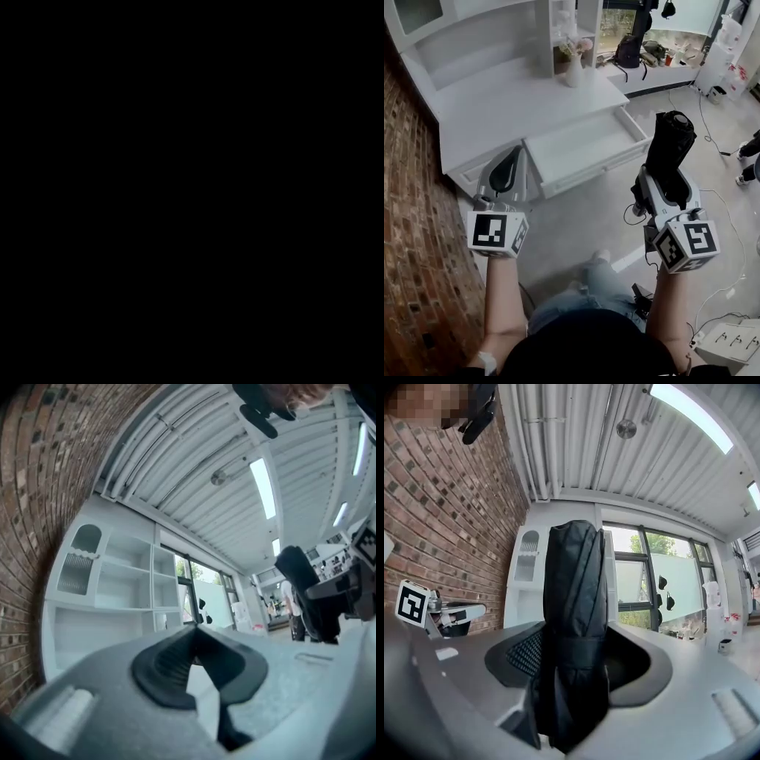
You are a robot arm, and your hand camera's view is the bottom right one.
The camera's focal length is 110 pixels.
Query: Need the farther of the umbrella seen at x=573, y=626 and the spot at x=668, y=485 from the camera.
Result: spot at x=668, y=485
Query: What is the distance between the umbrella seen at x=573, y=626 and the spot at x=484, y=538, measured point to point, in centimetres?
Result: 98
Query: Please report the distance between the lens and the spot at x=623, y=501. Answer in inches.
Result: 59
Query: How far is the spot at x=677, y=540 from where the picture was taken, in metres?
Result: 1.88
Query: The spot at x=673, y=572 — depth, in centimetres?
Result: 167
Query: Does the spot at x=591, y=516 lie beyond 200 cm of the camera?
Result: No.
